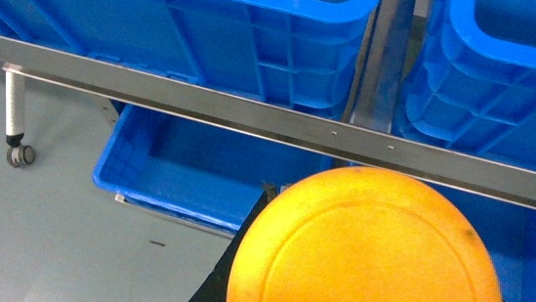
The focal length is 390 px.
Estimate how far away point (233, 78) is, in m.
0.348
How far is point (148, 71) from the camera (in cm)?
37.8
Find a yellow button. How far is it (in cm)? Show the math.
Pixel: (360, 254)
Endpoints: (236, 254), (487, 254)
Apparent size = 487 - 236 = 251 px
True size ≈ 4.1 cm
Depth = focal length × true size / apparent size = 390 × 4.1 / 251 = 6.4 cm
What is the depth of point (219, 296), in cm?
6.5
